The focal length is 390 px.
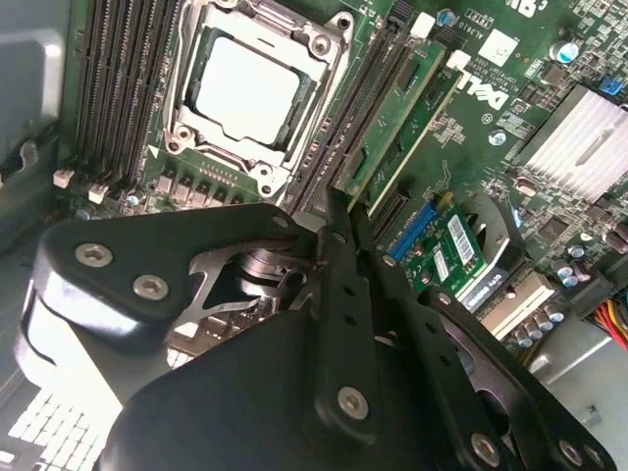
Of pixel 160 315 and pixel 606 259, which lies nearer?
pixel 160 315

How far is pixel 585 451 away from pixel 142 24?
0.22m

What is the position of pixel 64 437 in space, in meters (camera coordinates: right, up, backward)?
(-0.121, -0.100, -0.187)

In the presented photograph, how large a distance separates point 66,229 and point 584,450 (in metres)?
0.12

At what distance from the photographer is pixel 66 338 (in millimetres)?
71

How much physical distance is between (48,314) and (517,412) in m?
0.10

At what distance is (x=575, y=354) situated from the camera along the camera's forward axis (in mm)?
235

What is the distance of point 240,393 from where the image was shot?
0.07 metres

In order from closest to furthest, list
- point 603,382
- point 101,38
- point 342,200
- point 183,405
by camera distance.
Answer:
point 183,405 → point 342,200 → point 101,38 → point 603,382

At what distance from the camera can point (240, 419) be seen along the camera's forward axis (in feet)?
0.20

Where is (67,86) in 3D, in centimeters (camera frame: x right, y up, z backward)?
(-12.9, 7.6, -20.2)

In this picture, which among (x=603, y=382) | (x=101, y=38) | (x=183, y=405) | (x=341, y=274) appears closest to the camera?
(x=183, y=405)

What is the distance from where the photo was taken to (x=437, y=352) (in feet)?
0.29

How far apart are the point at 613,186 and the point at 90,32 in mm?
274

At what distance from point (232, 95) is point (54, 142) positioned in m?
0.11

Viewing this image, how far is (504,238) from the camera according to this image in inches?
5.97

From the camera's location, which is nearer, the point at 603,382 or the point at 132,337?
the point at 132,337

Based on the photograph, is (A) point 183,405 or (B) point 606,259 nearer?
(A) point 183,405

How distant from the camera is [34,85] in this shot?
0.627ft

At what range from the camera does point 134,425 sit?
55mm

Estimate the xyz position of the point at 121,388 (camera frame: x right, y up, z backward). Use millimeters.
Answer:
(-34, -27, -68)

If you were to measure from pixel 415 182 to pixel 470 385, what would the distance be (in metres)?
0.14

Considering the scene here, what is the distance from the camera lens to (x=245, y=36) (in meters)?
0.17
